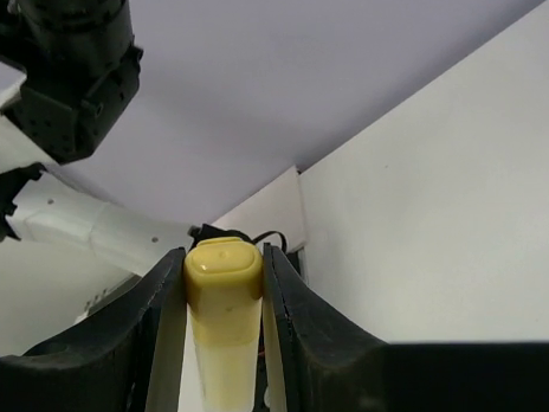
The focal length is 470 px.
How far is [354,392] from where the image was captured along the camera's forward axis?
0.134 ft

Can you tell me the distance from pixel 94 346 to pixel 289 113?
2.116 feet

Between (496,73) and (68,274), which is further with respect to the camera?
(68,274)

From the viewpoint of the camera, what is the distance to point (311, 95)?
0.679 metres

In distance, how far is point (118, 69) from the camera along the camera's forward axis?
0.287 m

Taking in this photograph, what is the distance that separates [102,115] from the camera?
295 millimetres

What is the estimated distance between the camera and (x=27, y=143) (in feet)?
1.056

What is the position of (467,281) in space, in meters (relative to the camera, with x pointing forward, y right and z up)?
(0.414, 0.165, -0.064)

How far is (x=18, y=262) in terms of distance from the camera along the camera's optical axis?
34.85 inches

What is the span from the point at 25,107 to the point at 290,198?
0.452 meters

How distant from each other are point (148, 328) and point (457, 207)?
43.7 cm

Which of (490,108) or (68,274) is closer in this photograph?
(490,108)

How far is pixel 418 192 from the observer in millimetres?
520

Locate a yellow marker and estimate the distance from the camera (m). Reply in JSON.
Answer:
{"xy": [223, 323], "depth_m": 0.136}

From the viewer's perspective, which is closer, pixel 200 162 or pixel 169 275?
pixel 169 275

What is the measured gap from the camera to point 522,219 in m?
0.415

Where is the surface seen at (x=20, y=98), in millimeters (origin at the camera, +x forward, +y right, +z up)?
(283, -161, 68)

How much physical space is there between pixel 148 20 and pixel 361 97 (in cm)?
31.6
